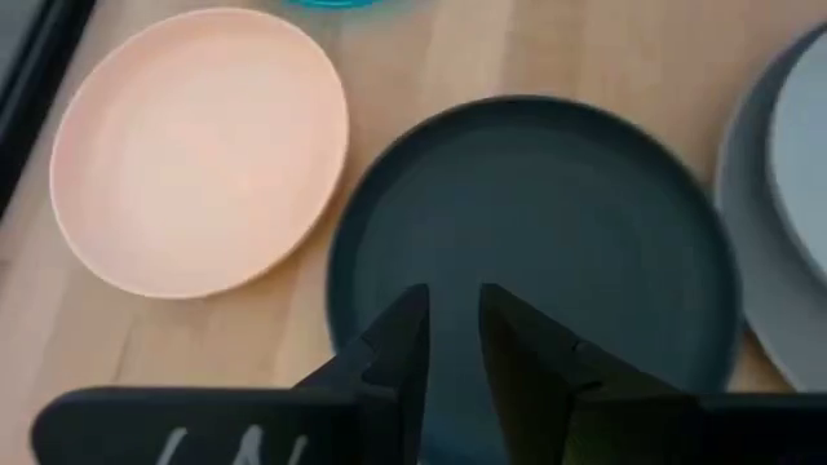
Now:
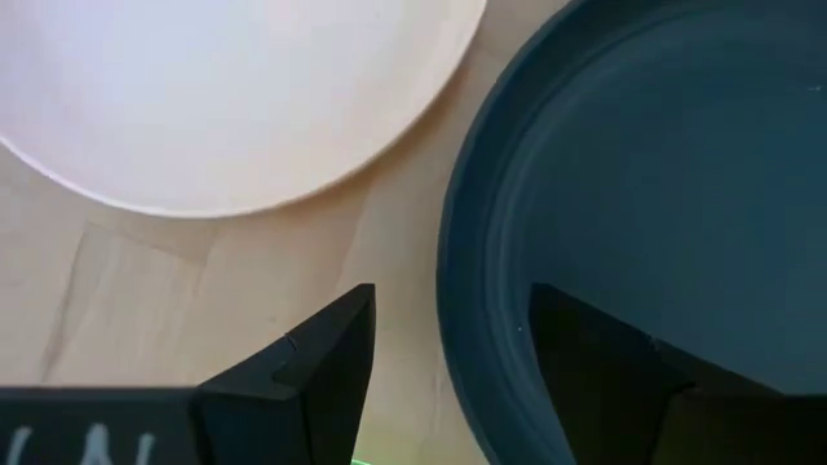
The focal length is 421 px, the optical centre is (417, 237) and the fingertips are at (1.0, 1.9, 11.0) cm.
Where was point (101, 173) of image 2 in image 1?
[142, 280]
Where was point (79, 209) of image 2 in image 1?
[128, 306]
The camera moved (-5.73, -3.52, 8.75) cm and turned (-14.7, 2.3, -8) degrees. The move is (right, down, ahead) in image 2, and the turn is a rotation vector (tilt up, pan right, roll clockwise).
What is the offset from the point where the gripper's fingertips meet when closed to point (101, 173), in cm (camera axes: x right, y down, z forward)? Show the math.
Match in image 1: (142, 280)
Lens distortion: small
Without the rotation = (142, 280) rotated by (14.7, -2.3, 8) degrees = (116, 129)
Disparity in y = 129 - 173 = -44 px
Pixels from centre = 129 - 237 = -108 px
Depth = (focal length * move down - pixels from centre * move ahead) / disparity = (421 * (-3.52) - (-108) * 8.75) / (-44) = (-1481.92 - (-945)) / (-44) = -536.92 / (-44) = 12.2 cm
Right of the camera = (x - centre x) * depth / focal length = (101 - 417) * 12.2 / 421 = -9.2 cm
Down from the camera = (y - centre y) * depth / focal length = (173 - 237) * 12.2 / 421 = -1.9 cm
Offset = (right, down, depth) - fingertips = (-9.2, -1.9, 12.2) - (1.0, 1.9, 11.0) = (-10.2, -3.8, 1.2) cm
Between the fingers? no
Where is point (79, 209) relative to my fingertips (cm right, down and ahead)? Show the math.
Match in image 1: (128, 306)
Lens distortion: small
Without the rotation = (128, 306) rotated by (14.7, -2.3, 8) degrees = (102, 155)
Disparity in y = 155 - 209 = -54 px
Pixels from centre = 155 - 237 = -82 px
Depth = (focal length * move down - pixels from centre * move ahead) / disparity = (421 * (-3.52) - (-82) * 8.75) / (-54) = (-1481.92 - (-717.5)) / (-54) = -764.42 / (-54) = 14.2 cm
Right of the camera ≈ -11.6 cm
Down from the camera ≈ -0.9 cm
Offset = (right, down, depth) - fingertips = (-11.6, -0.9, 14.2) - (1.0, 1.9, 11.0) = (-12.6, -2.8, 3.2) cm
Between the fingers? no
